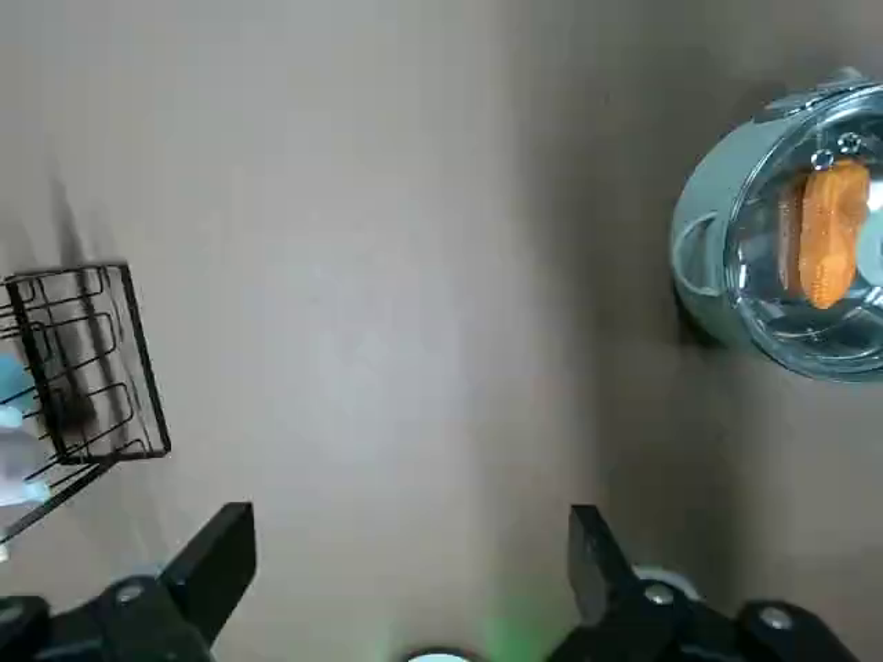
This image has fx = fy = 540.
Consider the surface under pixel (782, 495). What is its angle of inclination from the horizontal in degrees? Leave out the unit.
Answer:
0
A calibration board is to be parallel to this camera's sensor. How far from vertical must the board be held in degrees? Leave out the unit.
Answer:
78
